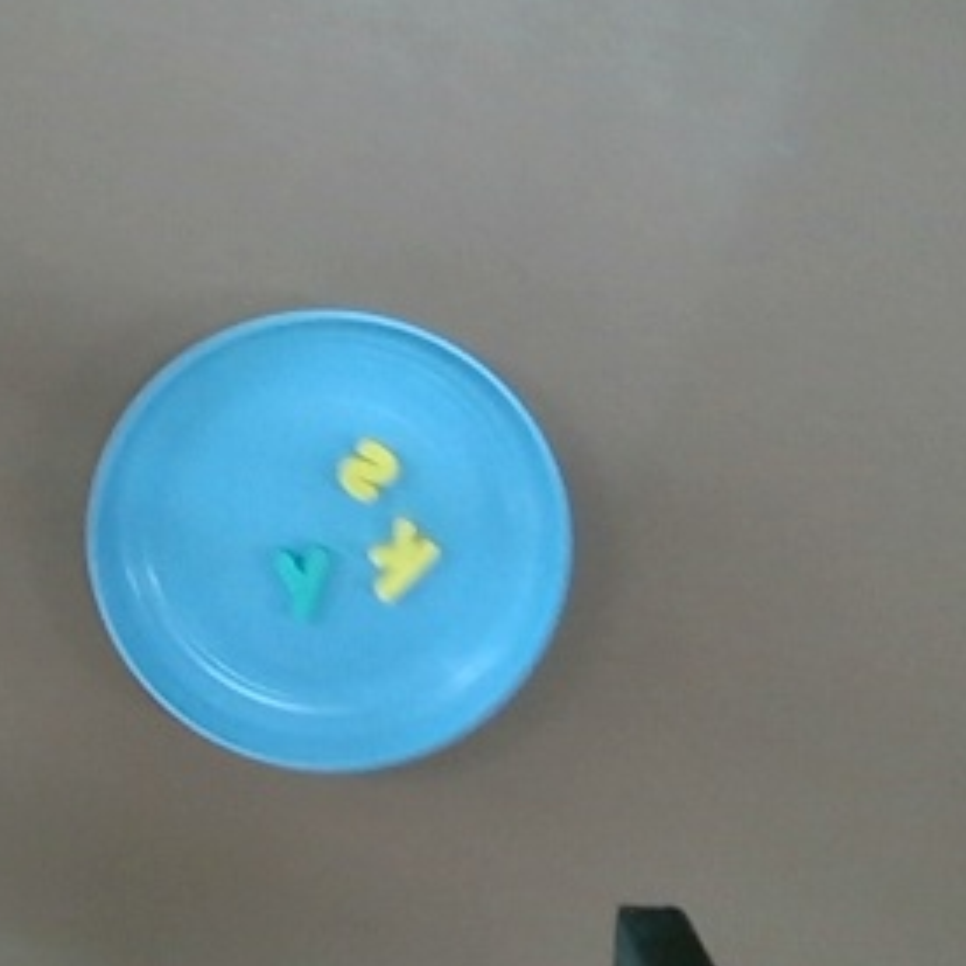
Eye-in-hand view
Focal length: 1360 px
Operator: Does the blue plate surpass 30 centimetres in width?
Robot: No
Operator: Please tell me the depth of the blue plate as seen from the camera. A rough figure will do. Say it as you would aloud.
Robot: Fifty-nine centimetres
